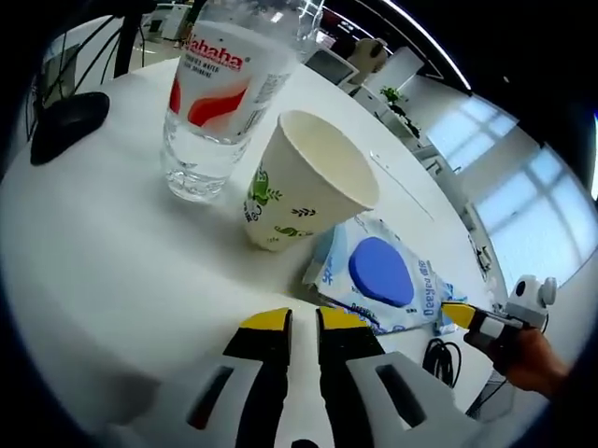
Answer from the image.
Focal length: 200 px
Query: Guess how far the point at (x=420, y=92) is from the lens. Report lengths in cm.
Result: 408.3 centimeters
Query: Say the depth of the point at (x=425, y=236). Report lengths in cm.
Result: 36.7 centimeters
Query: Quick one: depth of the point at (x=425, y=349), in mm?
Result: 187 millimeters
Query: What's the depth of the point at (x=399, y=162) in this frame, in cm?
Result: 56.5 centimeters
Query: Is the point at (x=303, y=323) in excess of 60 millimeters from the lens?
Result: yes
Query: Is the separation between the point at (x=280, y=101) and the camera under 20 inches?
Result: yes
